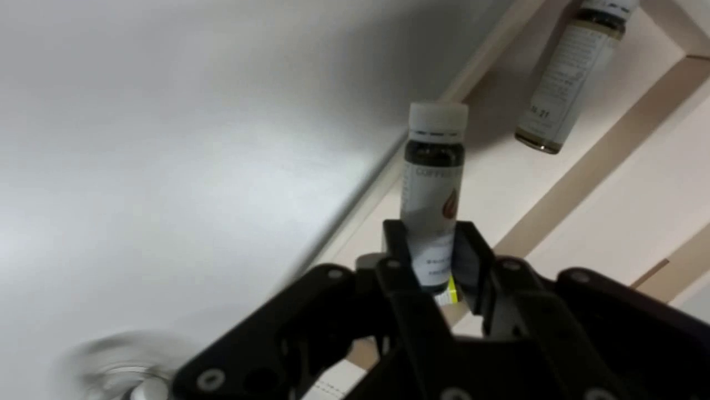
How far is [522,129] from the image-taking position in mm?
207

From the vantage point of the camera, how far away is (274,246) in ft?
0.857

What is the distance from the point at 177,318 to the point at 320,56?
8.09 inches

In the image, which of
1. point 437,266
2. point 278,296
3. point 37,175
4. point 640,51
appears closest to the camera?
point 278,296

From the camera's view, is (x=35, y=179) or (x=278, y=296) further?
(x=35, y=179)

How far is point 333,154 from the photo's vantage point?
9.27 inches

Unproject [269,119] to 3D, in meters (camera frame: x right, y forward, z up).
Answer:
(-0.050, 0.228, 0.046)

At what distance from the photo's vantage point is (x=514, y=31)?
0.207 meters

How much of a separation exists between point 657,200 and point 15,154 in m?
0.379

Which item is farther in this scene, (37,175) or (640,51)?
(37,175)

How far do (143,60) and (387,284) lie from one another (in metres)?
0.187

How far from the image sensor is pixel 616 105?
0.719 ft

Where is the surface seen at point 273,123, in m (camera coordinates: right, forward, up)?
(-0.048, 0.229, 0.044)

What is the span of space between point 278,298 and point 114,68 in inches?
7.24

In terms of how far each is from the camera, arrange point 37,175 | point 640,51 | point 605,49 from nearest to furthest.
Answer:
point 605,49
point 640,51
point 37,175

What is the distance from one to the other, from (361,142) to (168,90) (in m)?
0.109

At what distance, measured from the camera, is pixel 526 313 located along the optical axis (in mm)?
96

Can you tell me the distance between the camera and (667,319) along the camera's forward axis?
102 mm

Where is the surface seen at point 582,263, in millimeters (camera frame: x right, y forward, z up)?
(143, 259, -39)

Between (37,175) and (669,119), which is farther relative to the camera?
(37,175)

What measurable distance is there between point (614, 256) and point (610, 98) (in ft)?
0.335

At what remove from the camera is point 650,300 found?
110 mm

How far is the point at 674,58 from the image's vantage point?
0.685 ft
